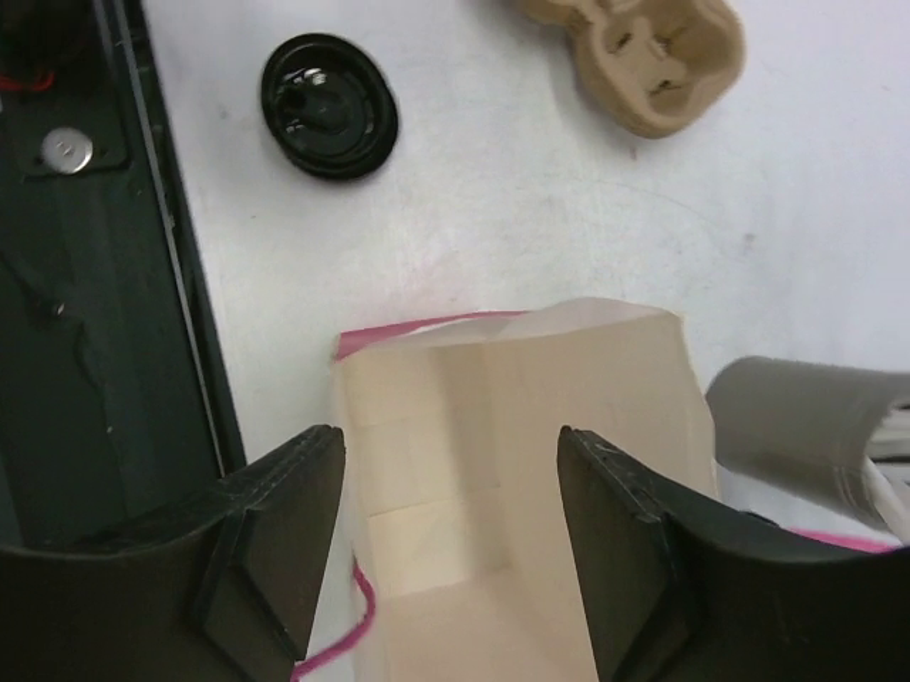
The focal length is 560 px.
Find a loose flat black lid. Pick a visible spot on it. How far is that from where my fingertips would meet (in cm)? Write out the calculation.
Where the fingertips would meet: pixel (441, 409), depth ~ 14.9 cm
Loose flat black lid: pixel (329, 107), depth ~ 38.6 cm
Forward = object depth - fingertip depth = 38.6 - 14.9 = 23.7 cm
Right of the fingertips ~ -8.2 cm
Down from the fingertips ~ -18.0 cm
Total distance = sqrt(forward**2 + right**2 + down**2) = sqrt(23.7**2 + (-8.2)**2 + (-18.0)**2) = 30.9 cm
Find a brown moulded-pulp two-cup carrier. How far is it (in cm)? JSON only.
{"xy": [641, 57], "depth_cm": 42.9}
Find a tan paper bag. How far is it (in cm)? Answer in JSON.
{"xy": [511, 425], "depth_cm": 43.2}
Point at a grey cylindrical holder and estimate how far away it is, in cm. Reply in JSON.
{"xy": [796, 425], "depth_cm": 38.1}
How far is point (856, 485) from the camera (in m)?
0.336
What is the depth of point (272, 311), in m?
0.409
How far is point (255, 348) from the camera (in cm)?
40.8
